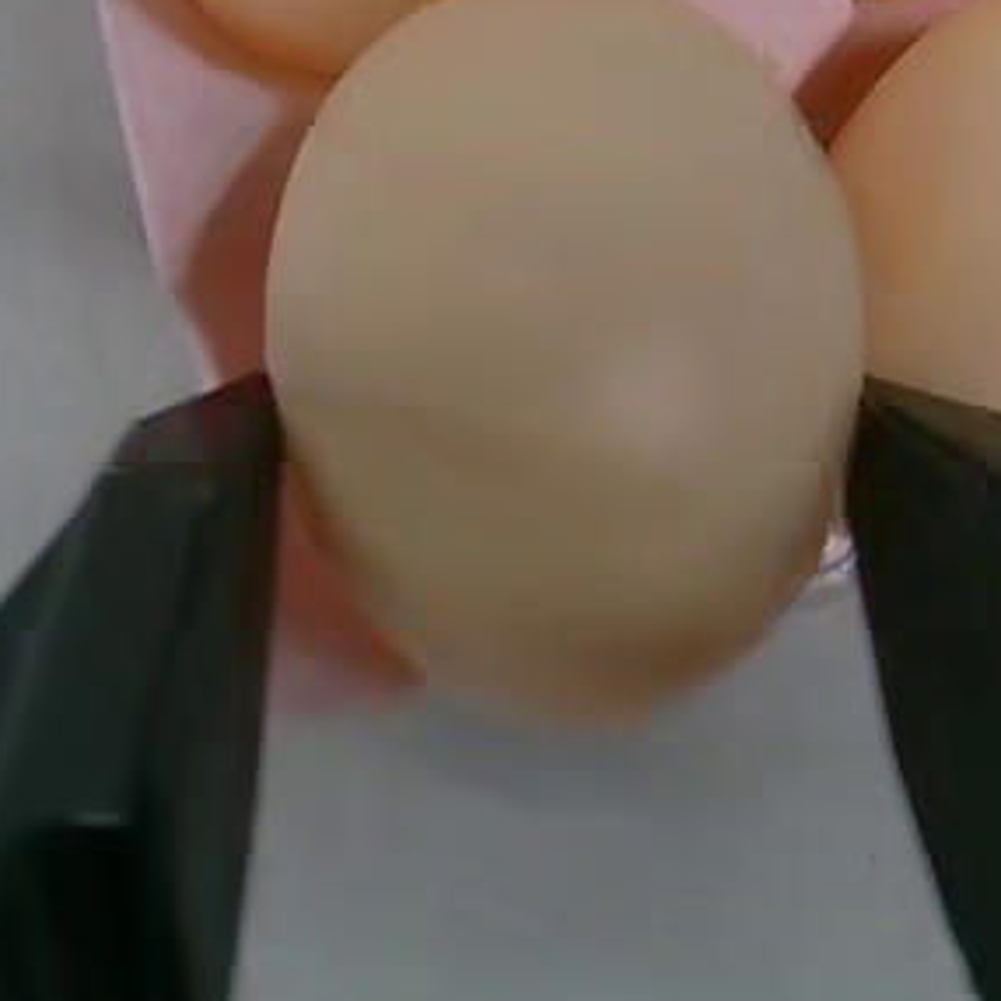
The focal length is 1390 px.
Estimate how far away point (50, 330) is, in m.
0.131
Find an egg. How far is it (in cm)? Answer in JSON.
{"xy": [561, 334], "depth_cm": 8.2}
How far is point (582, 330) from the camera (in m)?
0.082
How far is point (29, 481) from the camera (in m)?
0.131
